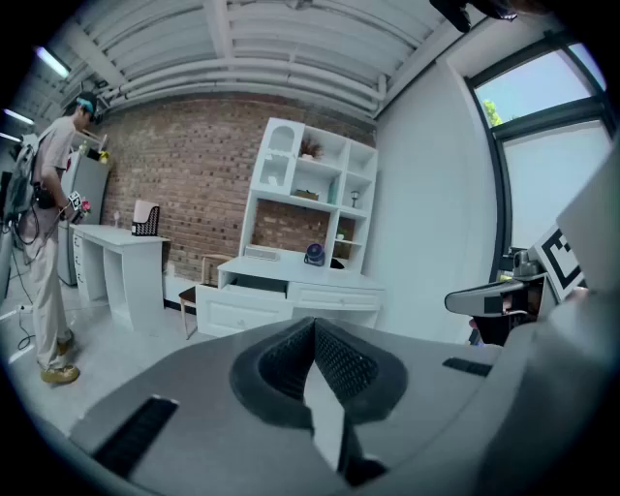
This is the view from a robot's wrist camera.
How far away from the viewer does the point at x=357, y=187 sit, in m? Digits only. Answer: 1.35
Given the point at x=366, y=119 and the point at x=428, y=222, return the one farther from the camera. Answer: point at x=366, y=119
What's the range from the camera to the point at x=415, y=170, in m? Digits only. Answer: 0.97
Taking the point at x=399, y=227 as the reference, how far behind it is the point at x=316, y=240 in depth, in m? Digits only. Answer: 0.35
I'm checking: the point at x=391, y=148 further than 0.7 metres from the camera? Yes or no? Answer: yes
